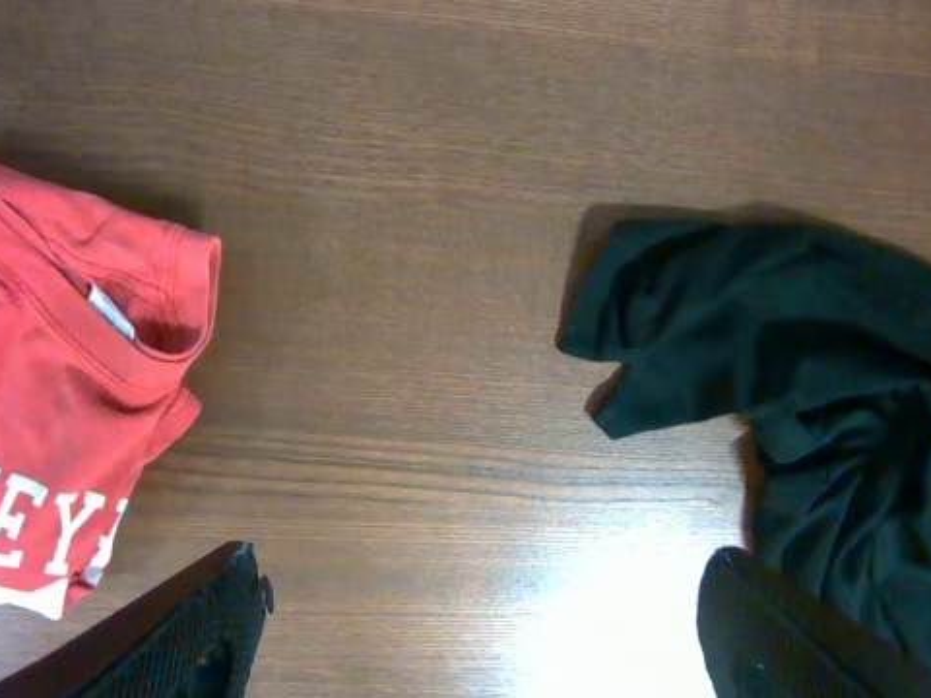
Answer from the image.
Determine if the end effector, advanced 7 cm along its pointing direction, would still be short of the fabric at pixel (26, 406).
=> Yep
Should the TCP slide left or right to align with the fabric at pixel (26, 406)?
=> Left
